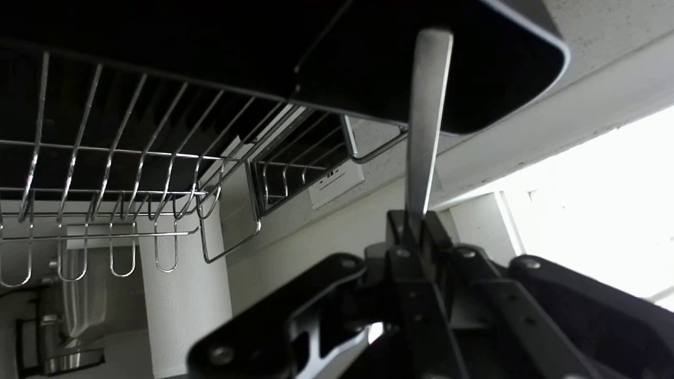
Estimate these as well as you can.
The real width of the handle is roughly 1.1 centimetres.
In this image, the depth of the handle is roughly 13.2 centimetres.
